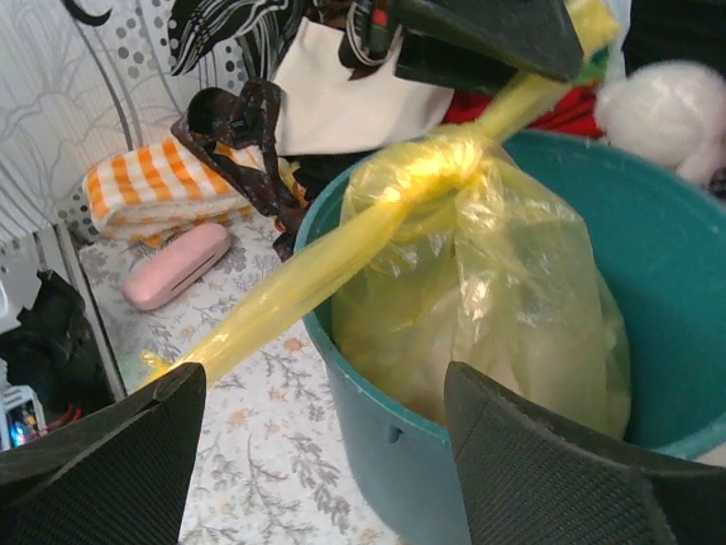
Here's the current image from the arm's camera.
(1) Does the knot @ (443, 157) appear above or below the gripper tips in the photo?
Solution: Above.
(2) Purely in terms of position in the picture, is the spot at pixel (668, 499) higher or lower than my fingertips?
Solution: Lower.
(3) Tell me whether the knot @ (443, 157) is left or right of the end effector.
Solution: Right.
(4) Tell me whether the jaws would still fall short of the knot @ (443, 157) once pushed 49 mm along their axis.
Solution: Yes.
